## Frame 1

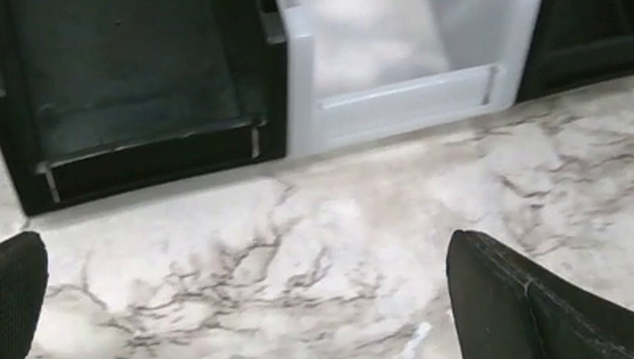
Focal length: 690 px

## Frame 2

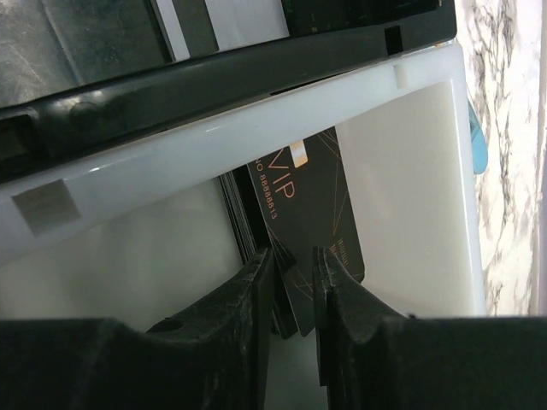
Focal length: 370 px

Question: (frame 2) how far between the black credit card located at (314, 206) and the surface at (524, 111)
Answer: 28.6 cm

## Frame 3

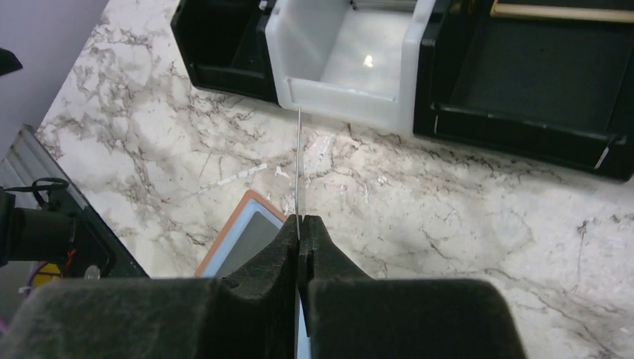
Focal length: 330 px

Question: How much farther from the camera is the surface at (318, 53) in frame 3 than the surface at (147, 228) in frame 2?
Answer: 15.0 cm

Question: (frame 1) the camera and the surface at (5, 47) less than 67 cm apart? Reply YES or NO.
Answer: YES

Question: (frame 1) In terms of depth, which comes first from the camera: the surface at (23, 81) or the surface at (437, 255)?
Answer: the surface at (23, 81)

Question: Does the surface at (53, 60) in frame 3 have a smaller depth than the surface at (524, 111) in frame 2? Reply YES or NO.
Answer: NO

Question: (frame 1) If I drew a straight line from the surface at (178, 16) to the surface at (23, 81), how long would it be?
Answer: 8.3 cm

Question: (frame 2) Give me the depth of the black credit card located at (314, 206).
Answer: 16.3 cm

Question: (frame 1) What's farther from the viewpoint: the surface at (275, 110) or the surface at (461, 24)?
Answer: the surface at (461, 24)

